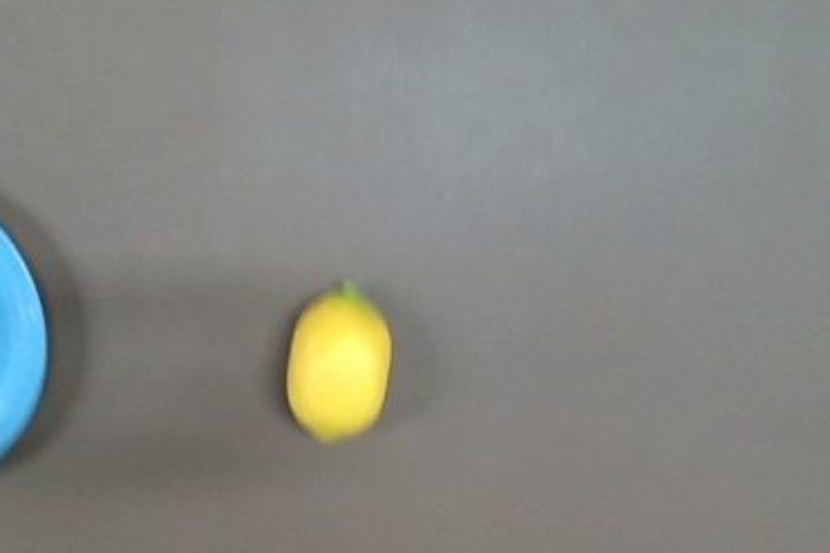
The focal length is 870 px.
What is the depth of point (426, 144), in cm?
52.2
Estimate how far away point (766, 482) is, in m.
0.57
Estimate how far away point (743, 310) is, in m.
0.55
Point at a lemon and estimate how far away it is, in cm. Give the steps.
Location: (338, 361)
Edge pixels: (329, 442), (349, 282)
Span in the image = √((349 - 329)² + (442 - 282)²) = 161 px
Actual span ≈ 9.6 cm
Distance from the camera = focal length × actual span / span in the image = 870 × 9.6 / 161 = 51.9 cm
